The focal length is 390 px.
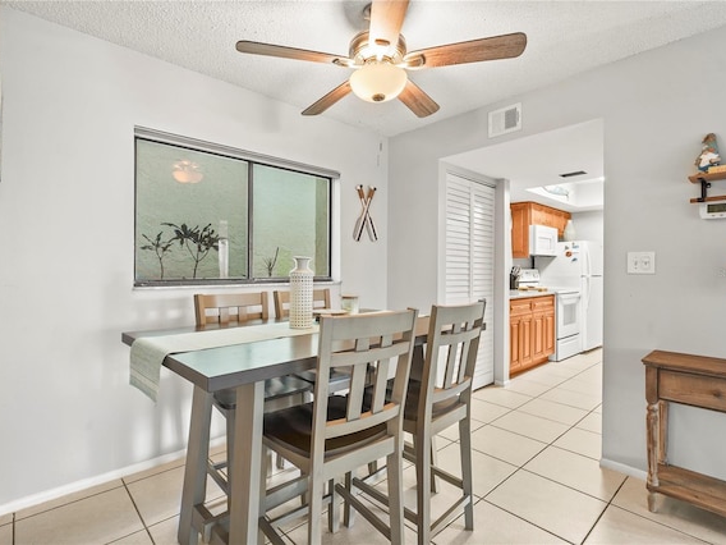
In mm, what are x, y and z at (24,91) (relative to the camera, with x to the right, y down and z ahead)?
(-1706, -912, 1902)

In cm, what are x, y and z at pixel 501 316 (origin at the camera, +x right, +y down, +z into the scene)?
(140, 45, 393)

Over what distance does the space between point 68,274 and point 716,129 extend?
3.54 m

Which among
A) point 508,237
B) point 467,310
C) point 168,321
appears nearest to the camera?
point 467,310

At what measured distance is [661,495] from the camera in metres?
2.01

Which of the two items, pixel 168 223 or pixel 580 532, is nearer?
pixel 580 532

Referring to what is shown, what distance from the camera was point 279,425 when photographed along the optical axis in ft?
4.84

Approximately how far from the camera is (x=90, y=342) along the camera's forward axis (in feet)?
6.89

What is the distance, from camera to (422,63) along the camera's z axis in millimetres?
1855

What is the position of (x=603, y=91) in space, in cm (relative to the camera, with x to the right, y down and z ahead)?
(153, -115, 249)

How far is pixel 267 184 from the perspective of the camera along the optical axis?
120 inches

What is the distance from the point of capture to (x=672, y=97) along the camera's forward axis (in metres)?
2.23

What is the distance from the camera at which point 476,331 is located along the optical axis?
1.75 metres

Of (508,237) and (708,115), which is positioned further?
(508,237)

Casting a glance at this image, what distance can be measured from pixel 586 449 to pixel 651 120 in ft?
6.92

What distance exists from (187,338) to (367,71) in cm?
144

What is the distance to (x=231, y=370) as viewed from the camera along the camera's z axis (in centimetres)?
117

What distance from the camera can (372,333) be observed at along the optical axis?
1284 millimetres

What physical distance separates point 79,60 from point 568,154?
3.36m

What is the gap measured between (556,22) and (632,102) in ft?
2.45

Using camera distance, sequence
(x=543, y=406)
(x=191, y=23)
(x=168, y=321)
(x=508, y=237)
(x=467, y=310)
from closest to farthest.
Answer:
(x=467, y=310) < (x=191, y=23) < (x=168, y=321) < (x=543, y=406) < (x=508, y=237)

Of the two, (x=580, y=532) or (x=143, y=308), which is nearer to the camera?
(x=580, y=532)

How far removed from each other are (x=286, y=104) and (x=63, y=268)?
1.89 metres
